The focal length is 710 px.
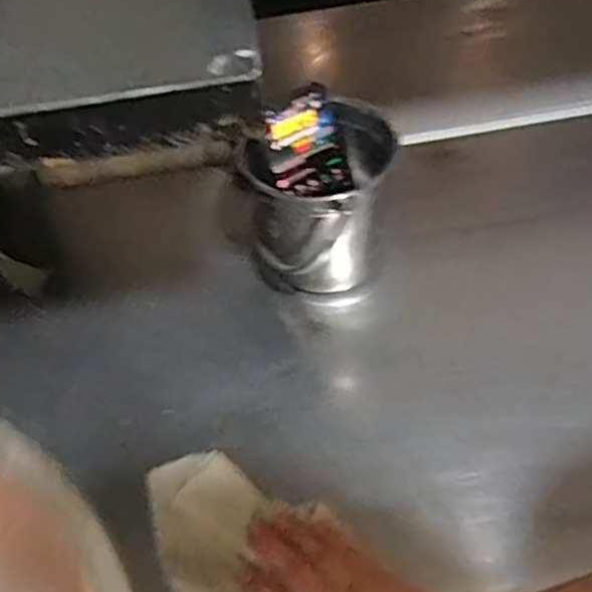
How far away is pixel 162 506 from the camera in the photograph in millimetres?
525

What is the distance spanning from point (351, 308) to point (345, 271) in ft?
0.116

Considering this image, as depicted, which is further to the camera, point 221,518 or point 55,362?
point 55,362

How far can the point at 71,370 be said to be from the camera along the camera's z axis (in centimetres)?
62.2

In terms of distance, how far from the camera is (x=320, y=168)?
2.082 ft

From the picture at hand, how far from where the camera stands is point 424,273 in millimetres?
667

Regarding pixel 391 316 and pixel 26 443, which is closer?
pixel 26 443

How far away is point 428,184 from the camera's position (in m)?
0.730

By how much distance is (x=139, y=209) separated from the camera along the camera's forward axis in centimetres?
64.6

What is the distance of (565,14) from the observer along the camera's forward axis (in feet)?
3.582

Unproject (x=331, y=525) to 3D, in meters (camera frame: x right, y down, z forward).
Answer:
(0.025, 0.160, 0.504)

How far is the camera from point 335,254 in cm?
66.0

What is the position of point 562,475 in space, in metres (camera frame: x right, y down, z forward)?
(0.198, 0.134, 0.528)

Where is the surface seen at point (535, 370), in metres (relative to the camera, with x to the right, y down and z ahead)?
(0.200, 0.062, 0.588)

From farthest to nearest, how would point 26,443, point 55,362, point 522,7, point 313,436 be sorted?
1. point 522,7
2. point 55,362
3. point 313,436
4. point 26,443

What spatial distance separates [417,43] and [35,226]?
2.659ft

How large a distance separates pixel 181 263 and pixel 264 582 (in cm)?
30.2

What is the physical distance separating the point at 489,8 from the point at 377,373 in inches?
28.28

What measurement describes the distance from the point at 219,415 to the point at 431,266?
0.806 feet

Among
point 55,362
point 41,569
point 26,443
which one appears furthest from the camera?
point 55,362

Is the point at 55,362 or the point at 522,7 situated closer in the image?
the point at 55,362

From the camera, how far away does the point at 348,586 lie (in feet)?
1.496

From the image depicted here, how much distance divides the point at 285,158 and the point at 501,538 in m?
0.353
